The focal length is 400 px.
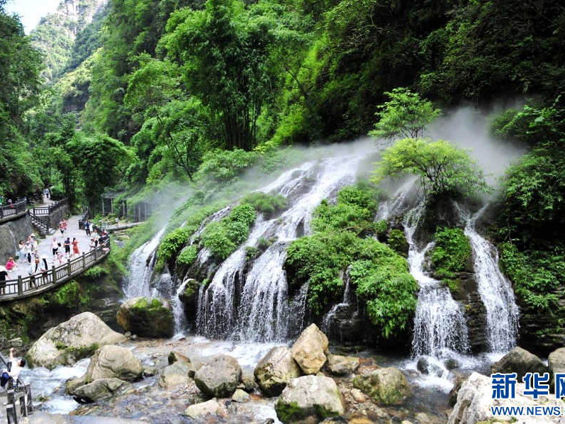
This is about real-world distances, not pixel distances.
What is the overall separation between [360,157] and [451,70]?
7140 mm

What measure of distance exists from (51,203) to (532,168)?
147ft

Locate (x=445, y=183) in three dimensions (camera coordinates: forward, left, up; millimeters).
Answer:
(17072, -6831, 1175)

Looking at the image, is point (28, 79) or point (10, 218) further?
point (28, 79)

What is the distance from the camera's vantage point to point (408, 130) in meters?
19.6

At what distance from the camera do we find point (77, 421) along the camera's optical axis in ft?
36.3

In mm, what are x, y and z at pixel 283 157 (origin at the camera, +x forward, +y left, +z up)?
(27880, -88, 3740)

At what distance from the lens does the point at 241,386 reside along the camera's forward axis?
488 inches

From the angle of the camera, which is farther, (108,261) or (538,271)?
(108,261)

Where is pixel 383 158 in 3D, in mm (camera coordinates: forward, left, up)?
(16933, -4192, 2233)

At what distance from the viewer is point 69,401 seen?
12.3 meters

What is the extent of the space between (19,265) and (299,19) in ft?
79.8

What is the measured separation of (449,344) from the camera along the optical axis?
44.5 ft

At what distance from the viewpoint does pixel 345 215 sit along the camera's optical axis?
60.8 ft

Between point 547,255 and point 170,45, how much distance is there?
2622cm

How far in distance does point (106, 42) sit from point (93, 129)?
12733mm

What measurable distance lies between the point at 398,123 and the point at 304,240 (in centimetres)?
753

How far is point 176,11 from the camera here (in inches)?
1217

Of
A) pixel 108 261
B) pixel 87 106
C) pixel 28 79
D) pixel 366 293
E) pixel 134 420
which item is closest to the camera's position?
pixel 134 420

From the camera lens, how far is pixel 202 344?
53.9ft

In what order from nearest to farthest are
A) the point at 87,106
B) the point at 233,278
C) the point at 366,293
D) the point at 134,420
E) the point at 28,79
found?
the point at 134,420
the point at 366,293
the point at 233,278
the point at 28,79
the point at 87,106

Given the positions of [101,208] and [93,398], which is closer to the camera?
[93,398]

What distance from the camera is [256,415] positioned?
11.0m
